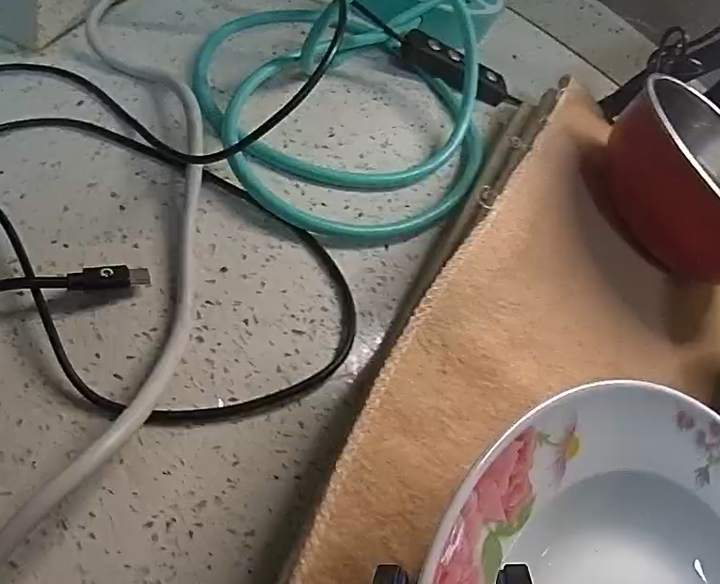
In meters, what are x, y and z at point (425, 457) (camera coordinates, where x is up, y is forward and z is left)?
(-0.047, 0.159, -0.018)

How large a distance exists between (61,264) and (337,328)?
0.11 m

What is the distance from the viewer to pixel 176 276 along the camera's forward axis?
0.20 metres

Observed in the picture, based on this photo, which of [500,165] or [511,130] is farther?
[511,130]

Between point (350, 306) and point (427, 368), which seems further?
point (350, 306)

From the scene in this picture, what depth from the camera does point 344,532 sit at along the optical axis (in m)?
0.14

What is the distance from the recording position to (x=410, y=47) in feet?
0.99

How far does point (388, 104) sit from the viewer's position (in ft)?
0.97

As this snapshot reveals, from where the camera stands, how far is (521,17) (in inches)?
16.67

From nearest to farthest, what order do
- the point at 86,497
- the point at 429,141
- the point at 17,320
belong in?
the point at 86,497
the point at 17,320
the point at 429,141

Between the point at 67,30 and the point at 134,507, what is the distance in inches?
9.43

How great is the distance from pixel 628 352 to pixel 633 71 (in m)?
0.31

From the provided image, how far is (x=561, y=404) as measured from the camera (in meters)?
0.14

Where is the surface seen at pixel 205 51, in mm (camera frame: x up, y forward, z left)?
(122, 265, 79)

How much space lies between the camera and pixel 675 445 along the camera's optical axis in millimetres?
159

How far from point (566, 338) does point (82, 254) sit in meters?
0.18

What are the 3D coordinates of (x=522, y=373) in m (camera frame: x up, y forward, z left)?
(-0.027, 0.186, -0.054)

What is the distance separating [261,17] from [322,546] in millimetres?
271

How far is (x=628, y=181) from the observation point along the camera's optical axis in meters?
0.23

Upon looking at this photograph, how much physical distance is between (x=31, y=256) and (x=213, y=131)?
0.09 m

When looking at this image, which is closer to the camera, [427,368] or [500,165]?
[427,368]

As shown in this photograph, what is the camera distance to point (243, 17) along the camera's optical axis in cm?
28.7

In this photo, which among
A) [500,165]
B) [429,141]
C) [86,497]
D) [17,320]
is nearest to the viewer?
[86,497]
